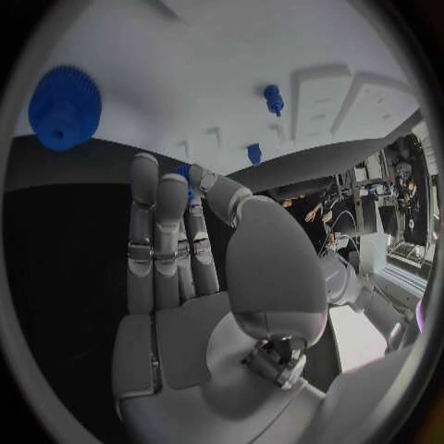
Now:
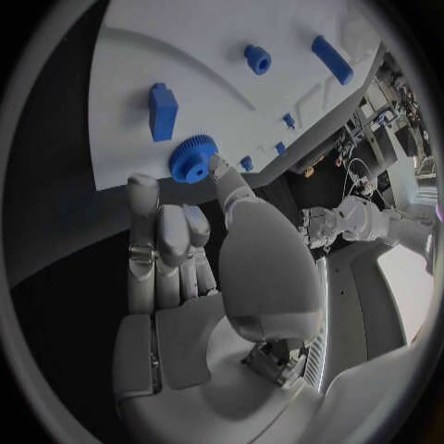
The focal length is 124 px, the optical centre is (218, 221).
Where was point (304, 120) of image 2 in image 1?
[300, 128]
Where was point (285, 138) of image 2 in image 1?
[265, 141]
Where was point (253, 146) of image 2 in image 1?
[202, 124]
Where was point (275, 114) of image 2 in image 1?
[244, 66]
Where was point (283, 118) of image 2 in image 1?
[264, 93]
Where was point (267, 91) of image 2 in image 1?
out of view
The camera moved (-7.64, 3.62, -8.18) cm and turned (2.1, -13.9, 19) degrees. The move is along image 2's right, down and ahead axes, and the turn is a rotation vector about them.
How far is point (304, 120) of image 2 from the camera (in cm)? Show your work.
In image 1: (300, 128)
Lens distortion: too large to triangulate
Estimated depth ≈ 17.7 cm
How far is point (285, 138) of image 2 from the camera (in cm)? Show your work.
In image 1: (265, 141)
Lens distortion: too large to triangulate
Estimated depth ≈ 23.1 cm
